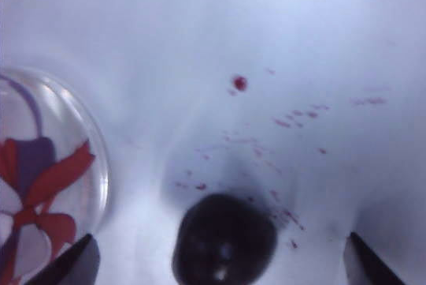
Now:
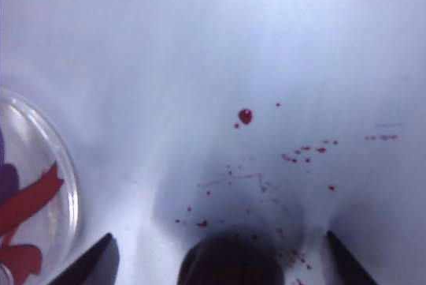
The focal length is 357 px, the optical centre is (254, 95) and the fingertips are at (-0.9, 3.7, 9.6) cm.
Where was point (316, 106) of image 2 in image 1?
[308, 74]
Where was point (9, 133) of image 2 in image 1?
[44, 109]
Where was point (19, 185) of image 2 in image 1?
[55, 157]
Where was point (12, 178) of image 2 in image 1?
[50, 150]
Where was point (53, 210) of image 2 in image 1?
[85, 184]
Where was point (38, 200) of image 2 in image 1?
[73, 172]
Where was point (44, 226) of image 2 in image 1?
[78, 198]
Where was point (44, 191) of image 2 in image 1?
[78, 164]
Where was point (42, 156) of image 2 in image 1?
[75, 132]
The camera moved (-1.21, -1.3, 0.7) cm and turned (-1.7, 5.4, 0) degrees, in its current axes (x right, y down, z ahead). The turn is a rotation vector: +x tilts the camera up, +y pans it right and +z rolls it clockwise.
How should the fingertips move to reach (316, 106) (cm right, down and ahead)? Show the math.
Match in image 1: (308, 74)
Lens distortion: small
Without the rotation = (308, 74) rotated by (1.7, -5.4, 0) degrees = (274, 64)
Shift in x = 274 − 316 = -42 px
Pixels from centre = 274 − 254 = 20 px
Depth = (focal length × move right − pixels from centre × move ahead) / shift = (357 × (-1.21) − 20 × 0.7) / (-42) = (-431.97 − 14) / (-42) = -445.97 / (-42) = 10.6 cm
Right of the camera = (x − centre x) × depth / focal length = (316 − 254) × 10.6 / 357 = 1.8 cm
Down from the camera = (y − centre y) × depth / focal length = (106 − 95) × 10.6 / 357 = 0.3 cm
From the fingertips = (right, down, depth) − fingertips = (1.8, 0.3, 10.6) − (-0.9, 3.7, 9.6) = (2.7, -3.4, 1.0) cm
Would closing now pinch that exact spot? no
